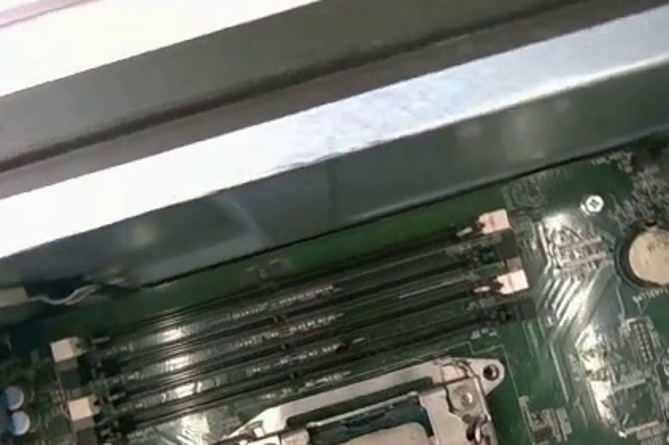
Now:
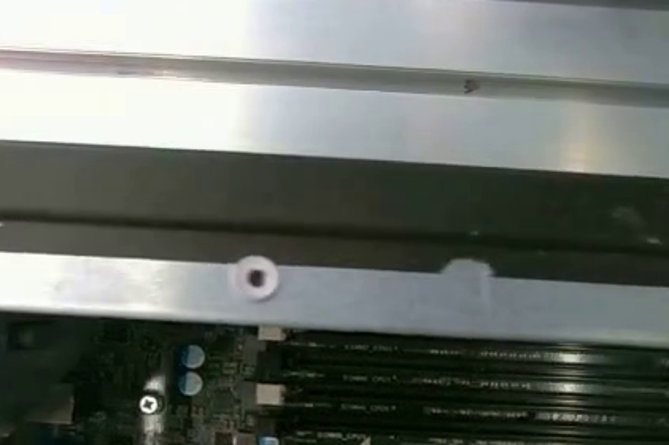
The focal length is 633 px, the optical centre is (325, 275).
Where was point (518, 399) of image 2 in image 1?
[329, 331]
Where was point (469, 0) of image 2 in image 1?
out of view
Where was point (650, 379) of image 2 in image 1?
[444, 270]
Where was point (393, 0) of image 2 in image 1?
[113, 6]
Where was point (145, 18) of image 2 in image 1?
out of view
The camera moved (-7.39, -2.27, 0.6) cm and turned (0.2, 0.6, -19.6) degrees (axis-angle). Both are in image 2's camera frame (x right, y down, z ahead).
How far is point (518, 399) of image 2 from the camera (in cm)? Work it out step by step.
Match in image 1: (329, 331)
Lens distortion: small
Corrected for the turn = (329, 331) rotated by (-0.2, -0.6, 19.6) degrees = (303, 330)
Shift in x = 303 - 518 = -215 px
Pixels from centre = 303 - 325 = -22 px
Depth = (focal length · move right - pixels from centre · move ahead) / shift = (633 · (-7.39) - (-22) · 0.6) / (-215) = (-4677.87 - (-13.2)) / (-215) = -4664.67 / (-215) = 21.7 cm
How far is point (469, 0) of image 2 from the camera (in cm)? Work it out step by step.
Match in image 1: out of view, so can't triangulate
Estimated depth ≈ 24.7 cm
